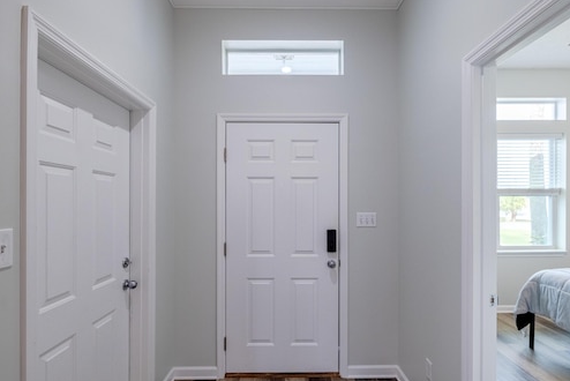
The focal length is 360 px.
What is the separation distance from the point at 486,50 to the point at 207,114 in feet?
6.03

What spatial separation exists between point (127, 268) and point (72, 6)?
1306 millimetres

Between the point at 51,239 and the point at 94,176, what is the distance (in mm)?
409

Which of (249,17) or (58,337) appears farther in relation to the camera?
(249,17)

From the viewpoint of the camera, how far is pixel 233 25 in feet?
8.78

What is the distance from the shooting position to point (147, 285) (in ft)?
6.88

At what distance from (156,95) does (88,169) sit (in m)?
0.82

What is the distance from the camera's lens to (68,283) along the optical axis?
4.91 ft

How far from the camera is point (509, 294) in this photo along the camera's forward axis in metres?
4.12

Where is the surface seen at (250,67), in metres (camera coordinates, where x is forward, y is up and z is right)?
(2.77, 0.93, -0.26)

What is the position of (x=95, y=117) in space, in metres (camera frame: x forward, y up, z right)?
(1.74, 0.35, -0.90)

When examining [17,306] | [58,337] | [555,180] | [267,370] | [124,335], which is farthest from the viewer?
[555,180]

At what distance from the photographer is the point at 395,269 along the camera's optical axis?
8.53 ft

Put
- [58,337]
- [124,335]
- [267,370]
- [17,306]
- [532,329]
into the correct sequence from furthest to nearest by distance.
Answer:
[532,329], [267,370], [124,335], [58,337], [17,306]

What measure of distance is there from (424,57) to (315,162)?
3.21ft

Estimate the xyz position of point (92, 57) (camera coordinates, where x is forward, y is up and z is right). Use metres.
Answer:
(1.52, 0.55, -0.79)

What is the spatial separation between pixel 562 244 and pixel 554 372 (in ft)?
7.02

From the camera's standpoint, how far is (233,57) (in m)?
2.78

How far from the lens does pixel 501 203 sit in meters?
4.24

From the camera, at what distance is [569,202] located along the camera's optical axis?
4.15 m

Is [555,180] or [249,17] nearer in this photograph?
[249,17]

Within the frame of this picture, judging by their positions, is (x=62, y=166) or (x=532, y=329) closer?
(x=62, y=166)

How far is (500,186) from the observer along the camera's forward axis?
424 centimetres
